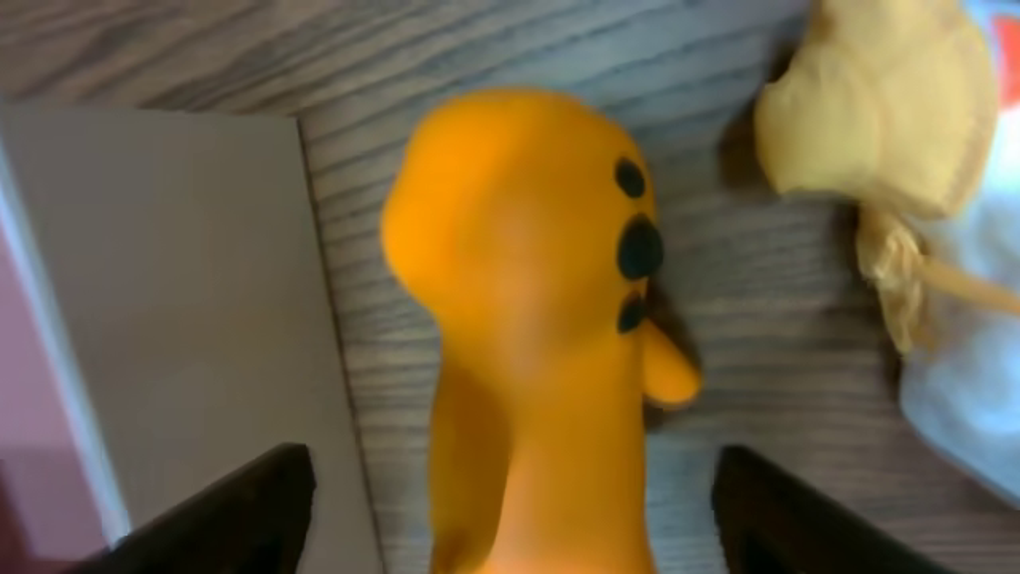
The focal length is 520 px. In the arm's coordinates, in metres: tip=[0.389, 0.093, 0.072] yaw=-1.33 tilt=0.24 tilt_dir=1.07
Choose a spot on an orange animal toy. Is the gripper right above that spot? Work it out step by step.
Orange animal toy: pixel (526, 303)
Spot straight below the gripper: (518, 429)
Gap right in the picture ≈ 0.002 m
Gap up in the picture ≈ 0.028 m
Picture right, in the arm's axes = (cos(yaw), sin(yaw)) = (cos(-1.33), sin(-1.33)) = (0.238, -0.971)
Picture up, in the arm's axes = (-sin(yaw), cos(yaw)) = (0.971, 0.238)
Move = gap right × picture right + gap up × picture up = 0.002 × (0.238, -0.971) + 0.028 × (0.971, 0.238) = (0.028, 0.005) m
Target = tip + move = (0.389, 0.093) + (0.028, 0.005) = (0.417, 0.098) m
Length of the move = √(0.028² + 0.005²) = 0.028 m
Lined up (within 0.02 m)? 0.028 ≥ 0.02, so no
